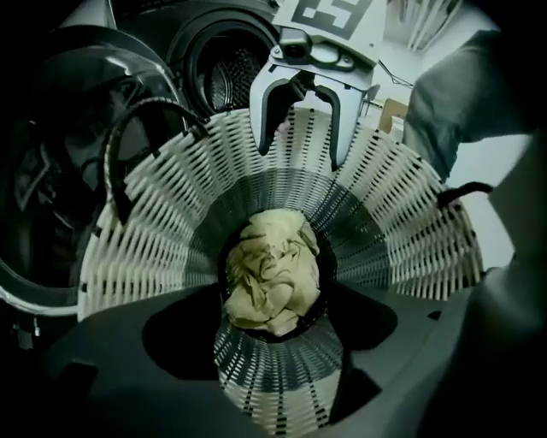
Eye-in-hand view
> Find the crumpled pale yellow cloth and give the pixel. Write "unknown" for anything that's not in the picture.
<274, 269>
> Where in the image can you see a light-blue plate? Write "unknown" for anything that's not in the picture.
unknown
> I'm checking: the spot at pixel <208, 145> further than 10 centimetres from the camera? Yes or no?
Yes.
